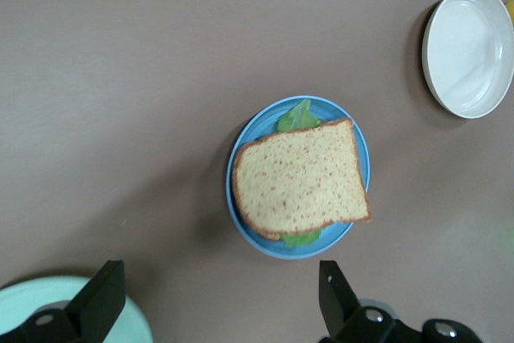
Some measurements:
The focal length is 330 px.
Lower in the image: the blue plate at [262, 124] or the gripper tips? the gripper tips
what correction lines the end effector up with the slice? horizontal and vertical right 6.7 centimeters, then up 0.3 centimeters
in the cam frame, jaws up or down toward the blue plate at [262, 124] up
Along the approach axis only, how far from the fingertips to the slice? 19.6 centimeters
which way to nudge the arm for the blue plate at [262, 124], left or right right
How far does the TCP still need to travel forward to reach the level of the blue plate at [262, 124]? 23.8 centimeters
